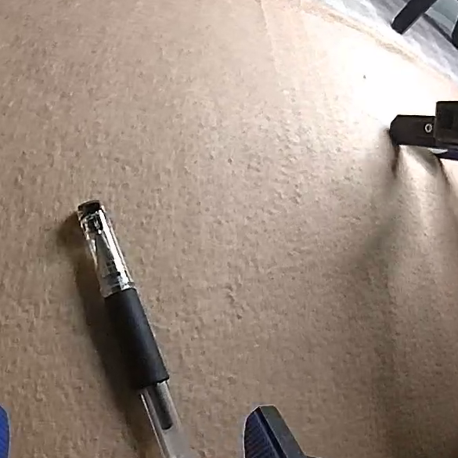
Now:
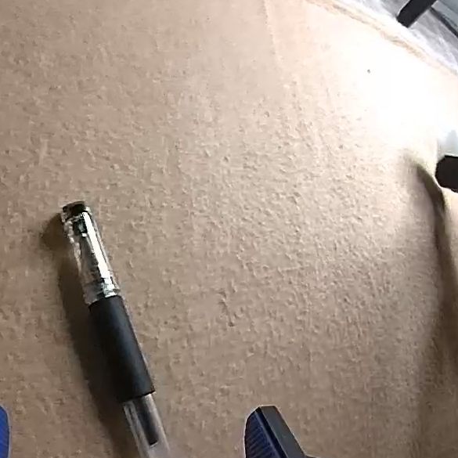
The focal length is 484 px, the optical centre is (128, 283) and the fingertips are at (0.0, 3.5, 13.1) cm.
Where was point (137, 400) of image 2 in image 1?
[152, 387]
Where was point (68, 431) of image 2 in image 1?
[86, 418]
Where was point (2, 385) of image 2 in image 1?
[23, 374]
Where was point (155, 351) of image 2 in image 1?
[167, 341]
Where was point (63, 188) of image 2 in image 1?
[77, 188]
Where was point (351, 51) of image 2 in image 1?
[347, 58]
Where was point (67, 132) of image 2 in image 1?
[80, 136]
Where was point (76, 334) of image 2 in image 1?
[92, 325]
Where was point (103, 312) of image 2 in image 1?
[119, 304]
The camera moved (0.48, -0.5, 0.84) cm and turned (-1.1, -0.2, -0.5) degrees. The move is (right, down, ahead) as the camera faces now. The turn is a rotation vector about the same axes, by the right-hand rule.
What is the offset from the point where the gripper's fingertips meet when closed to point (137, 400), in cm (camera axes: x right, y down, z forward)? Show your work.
Same point in image 1: (152, 387)
Lens distortion: small
Corrected for the turn = (152, 387) rotated by (1.1, 0.2, 0.5) degrees = (153, 378)
Disparity in y = 378 - 400 = -22 px
Pixels from centre = 378 - 283 = 95 px
Depth = (focal length * move down - pixels from centre * move ahead) / disparity = (484 * (-0.5) - 95 * 0.84) / (-22) = (-242 - 79.8) / (-22) = -321.8 / (-22) = 14.6 cm
Right of the camera = (x - centre x) * depth / focal length = (137 - 128) * 14.6 / 484 = 0.3 cm
Down from the camera = (y - centre y) * depth / focal length = (400 - 283) * 14.6 / 484 = 3.5 cm
Offset = (right, down, depth) - fingertips = (0.3, 3.5, 14.6) - (0.0, 3.5, 13.1) = (0.3, 0.0, 1.5) cm
Would the fingertips close on that exact spot? maybe
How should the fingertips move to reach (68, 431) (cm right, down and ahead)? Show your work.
Same point in image 1: (86, 418)
Lens distortion: too large to triangulate
Estimated depth ~ 13.4 cm
Right of the camera ~ -1.7 cm
Down from the camera ~ 4.3 cm
Offset = (right, down, depth) - fingertips = (-1.7, 4.3, 13.4) - (0.0, 3.5, 13.1) = (-1.7, 0.8, 0.3) cm
Would the fingertips close on that exact spot? yes
